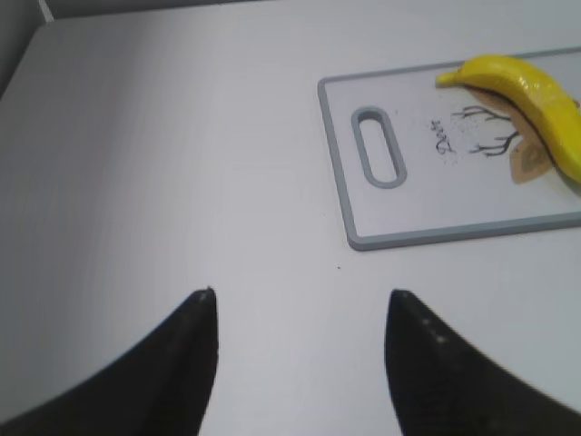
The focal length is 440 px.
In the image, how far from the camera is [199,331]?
10.0cm

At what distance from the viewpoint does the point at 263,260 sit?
15.15 inches

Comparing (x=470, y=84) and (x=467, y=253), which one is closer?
(x=467, y=253)

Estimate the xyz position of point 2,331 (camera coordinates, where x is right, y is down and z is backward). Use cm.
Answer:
(-23.4, 10.2, -36.2)

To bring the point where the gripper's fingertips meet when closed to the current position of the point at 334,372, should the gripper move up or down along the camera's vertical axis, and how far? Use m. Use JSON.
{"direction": "down", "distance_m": 0.089}

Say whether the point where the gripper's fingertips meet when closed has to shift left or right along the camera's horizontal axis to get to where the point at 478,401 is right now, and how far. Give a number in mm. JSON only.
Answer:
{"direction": "right", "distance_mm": 27}

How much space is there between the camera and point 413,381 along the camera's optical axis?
0.096 metres

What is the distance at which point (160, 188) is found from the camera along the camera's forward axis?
440 millimetres

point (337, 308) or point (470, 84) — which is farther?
point (470, 84)

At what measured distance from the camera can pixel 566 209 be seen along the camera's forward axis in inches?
15.28

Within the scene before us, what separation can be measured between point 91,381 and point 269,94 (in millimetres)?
465

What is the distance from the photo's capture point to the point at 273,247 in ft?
1.285

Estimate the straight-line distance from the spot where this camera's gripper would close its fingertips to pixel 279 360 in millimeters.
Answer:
229

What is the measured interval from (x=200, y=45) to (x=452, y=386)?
578mm

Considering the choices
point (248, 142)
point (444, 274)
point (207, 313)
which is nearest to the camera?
point (207, 313)

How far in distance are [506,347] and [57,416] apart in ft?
1.089

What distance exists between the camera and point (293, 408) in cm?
31.2

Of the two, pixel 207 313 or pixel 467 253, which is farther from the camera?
pixel 467 253

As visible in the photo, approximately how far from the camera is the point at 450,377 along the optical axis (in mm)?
77

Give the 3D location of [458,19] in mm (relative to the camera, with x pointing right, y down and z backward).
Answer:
(212, -236, -573)

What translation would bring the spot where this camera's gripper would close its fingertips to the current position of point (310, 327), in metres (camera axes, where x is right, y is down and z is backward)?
(0.011, 0.063, -0.227)

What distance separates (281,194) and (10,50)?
44.2 cm

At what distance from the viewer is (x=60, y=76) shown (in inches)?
22.12

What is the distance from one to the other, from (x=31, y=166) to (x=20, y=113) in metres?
0.097

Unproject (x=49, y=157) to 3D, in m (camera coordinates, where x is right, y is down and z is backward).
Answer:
(-0.258, -0.050, -0.477)

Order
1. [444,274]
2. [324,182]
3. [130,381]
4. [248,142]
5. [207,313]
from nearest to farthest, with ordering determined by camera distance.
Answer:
[130,381], [207,313], [444,274], [324,182], [248,142]

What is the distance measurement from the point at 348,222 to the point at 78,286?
237 mm
